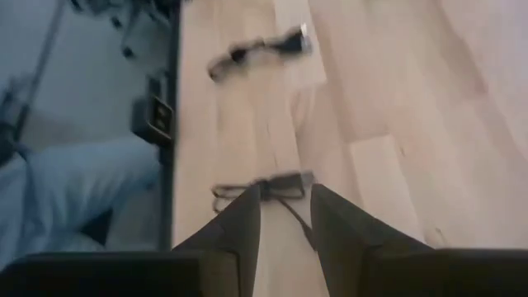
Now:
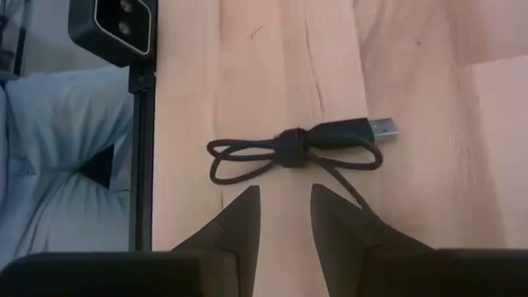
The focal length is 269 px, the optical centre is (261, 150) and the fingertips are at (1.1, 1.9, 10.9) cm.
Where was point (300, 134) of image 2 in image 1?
[264, 180]
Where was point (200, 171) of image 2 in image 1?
[204, 204]
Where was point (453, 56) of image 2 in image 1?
[340, 138]
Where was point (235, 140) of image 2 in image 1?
[228, 184]
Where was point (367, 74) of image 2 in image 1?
[299, 147]
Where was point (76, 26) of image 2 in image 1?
[137, 124]
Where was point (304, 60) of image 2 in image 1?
[266, 139]
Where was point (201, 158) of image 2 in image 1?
[205, 197]
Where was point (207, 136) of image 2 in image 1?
[210, 183]
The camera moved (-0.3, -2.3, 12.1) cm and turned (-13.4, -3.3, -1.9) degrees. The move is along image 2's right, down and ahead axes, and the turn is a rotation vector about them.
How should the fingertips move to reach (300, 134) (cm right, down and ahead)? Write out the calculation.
Match in image 1: (264, 180)
Lens distortion: small
Without the rotation = (264, 180) rotated by (13.4, 3.3, 1.9) degrees = (280, 117)
Shift in x = 280 - 300 = -20 px
Pixels from centre = 280 - 261 = 19 px
Depth = (focal length · move right - pixels from centre · move ahead) / shift = (269 · (-0.3) - 19 · 12.1) / (-20) = (-80.7 - 229.9) / (-20) = -310.6 / (-20) = 15.5 cm
Right of the camera = (x - centre x) · depth / focal length = (300 - 261) · 15.5 / 269 = 2.2 cm
Down from the camera = (y - centre y) · depth / focal length = (134 - 150) · 15.5 / 269 = -0.9 cm
Offset = (right, down, depth) - fingertips = (2.2, -0.9, 15.5) - (1.1, 1.9, 10.9) = (1.1, -2.8, 4.6) cm
Between the fingers? no
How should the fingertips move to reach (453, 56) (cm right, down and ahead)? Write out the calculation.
Match in image 1: (340, 138)
Lens distortion: small
Without the rotation = (340, 138) rotated by (13.4, 3.3, 1.9) degrees = (362, 75)
Shift in x = 362 - 453 = -91 px
Pixels from centre = 362 - 261 = 101 px
Depth = (focal length · move right - pixels from centre · move ahead) / shift = (269 · (-0.3) - 101 · 12.1) / (-91) = (-80.7 - 1222.1) / (-91) = -1302.8 / (-91) = 14.3 cm
Right of the camera = (x - centre x) · depth / focal length = (453 - 261) · 14.3 / 269 = 10.2 cm
Down from the camera = (y - centre y) · depth / focal length = (56 - 150) · 14.3 / 269 = -5.0 cm
Offset = (right, down, depth) - fingertips = (10.2, -5.0, 14.3) - (1.1, 1.9, 10.9) = (9.1, -6.9, 3.4) cm
Between the fingers? no
